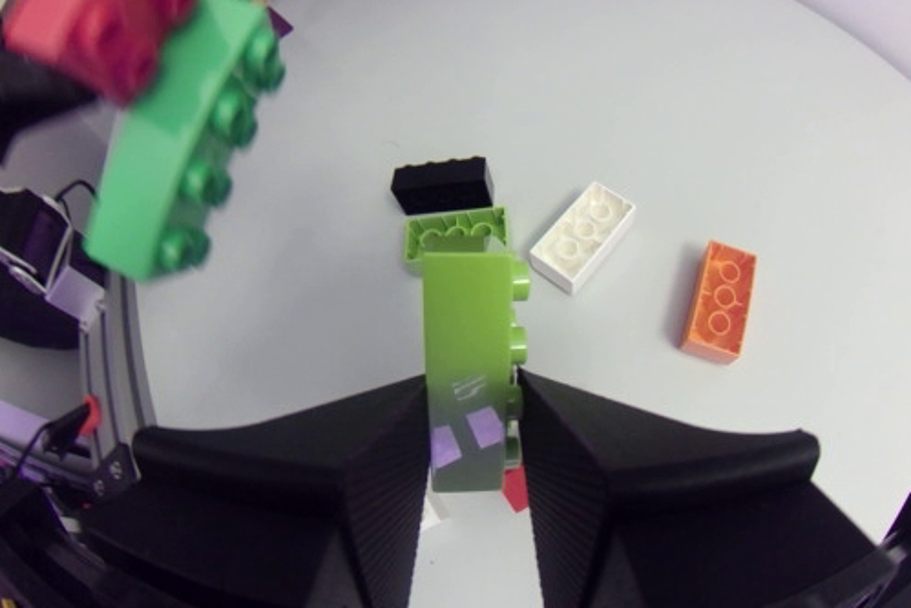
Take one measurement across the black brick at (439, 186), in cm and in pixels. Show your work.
Real size ~ 6.5 cm
Opposite edges: (391, 192), (489, 181)
Size in pixels = sqrt((489 - 391)**2 + (192 - 181)**2) = 99 px
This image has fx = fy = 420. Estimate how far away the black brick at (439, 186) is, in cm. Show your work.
Depth = focal length * real size / size in pixels = 420 * 6.5 / 99 = 27.6 cm
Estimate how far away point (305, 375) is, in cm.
25.1
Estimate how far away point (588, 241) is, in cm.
23.1
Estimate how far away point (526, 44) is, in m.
0.359
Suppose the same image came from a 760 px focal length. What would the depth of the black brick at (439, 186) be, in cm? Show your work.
Depth = focal length * real size / size in pixels = 760 * 6.5 / 99 = 49.9 cm
